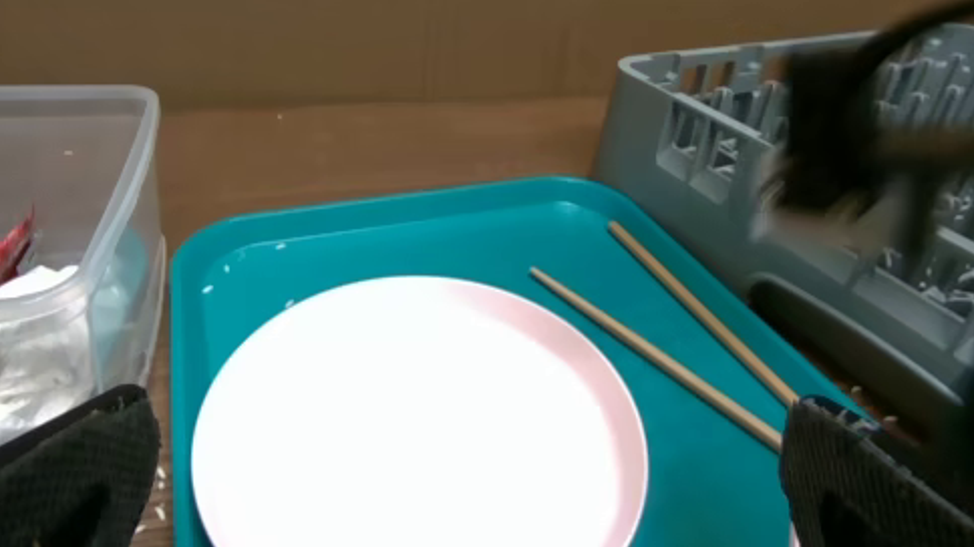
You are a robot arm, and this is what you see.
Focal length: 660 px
the white plate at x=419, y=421 left/right of gripper	Left
the chopstick at x=612, y=326 side-to-side offset from the jaws	7.7 centimetres right
distance from fingertips to the grey dish rack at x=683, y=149	36.7 centimetres
the white plate ahead of fingertips along the gripper's axis	15.1 centimetres
fingertip plane to the chopstick at x=612, y=326	22.1 centimetres
